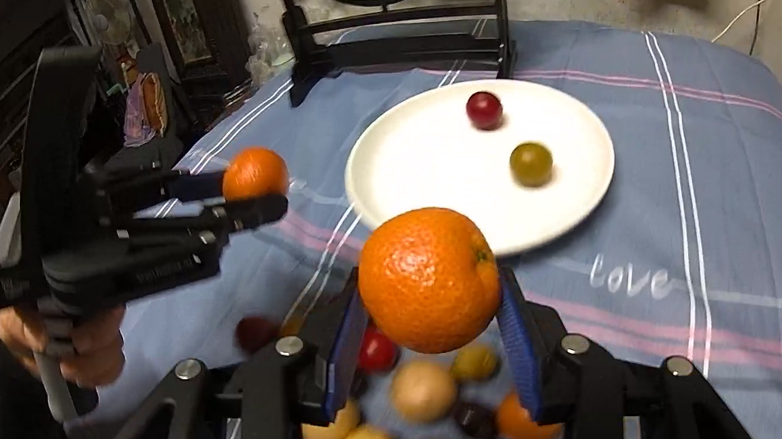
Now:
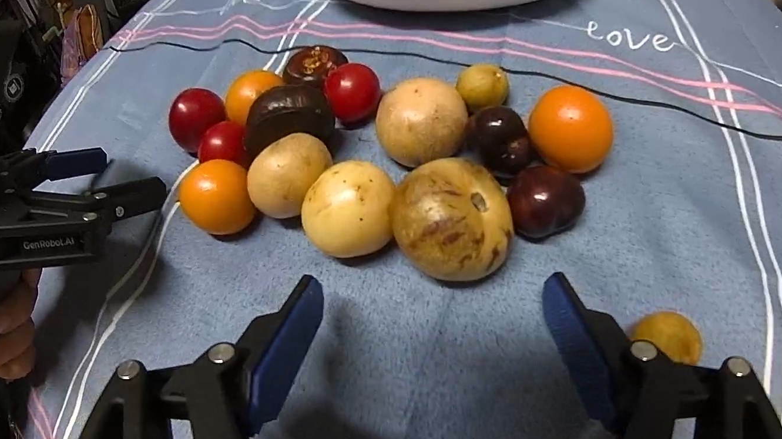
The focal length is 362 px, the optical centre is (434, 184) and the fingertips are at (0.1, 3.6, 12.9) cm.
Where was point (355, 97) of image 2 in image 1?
[377, 361]
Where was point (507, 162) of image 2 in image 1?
[476, 436]
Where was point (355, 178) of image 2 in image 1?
out of view
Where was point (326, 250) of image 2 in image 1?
out of view
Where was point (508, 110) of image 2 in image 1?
[481, 403]
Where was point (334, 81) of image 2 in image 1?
[361, 345]
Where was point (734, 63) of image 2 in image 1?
[733, 286]
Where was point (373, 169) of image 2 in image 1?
out of view
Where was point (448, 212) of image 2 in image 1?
out of view
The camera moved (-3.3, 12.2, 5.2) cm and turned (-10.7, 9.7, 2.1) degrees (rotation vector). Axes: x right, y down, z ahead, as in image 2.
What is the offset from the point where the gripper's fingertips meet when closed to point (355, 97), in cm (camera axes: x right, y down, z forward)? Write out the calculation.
Match in image 1: (377, 361)
Lens distortion: too large to triangulate
Depth ≈ 17.7 cm
Right of the camera ≈ -4.0 cm
Down from the camera ≈ -4.4 cm
From the fingertips = (right, down, depth) - fingertips = (-4.0, -4.4, 17.7) - (0.1, 3.6, 12.9) = (-4.1, -8.0, 4.8) cm
Would closing now pinch that exact spot? no
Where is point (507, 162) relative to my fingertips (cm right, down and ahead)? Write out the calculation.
Match in image 1: (476, 436)
Lens distortion: too large to triangulate
Depth ≈ 14.6 cm
Right of the camera = (x - centre x) * depth / focal length = (507 - 434) * 14.6 / 362 = 2.9 cm
Down from the camera = (y - centre y) * depth / focal length = (162 - 184) * 14.6 / 362 = -0.9 cm
From the fingertips = (right, down, depth) - fingertips = (2.9, -0.9, 14.6) - (0.1, 3.6, 12.9) = (2.8, -4.5, 1.7) cm
Would closing now pinch that exact spot? no
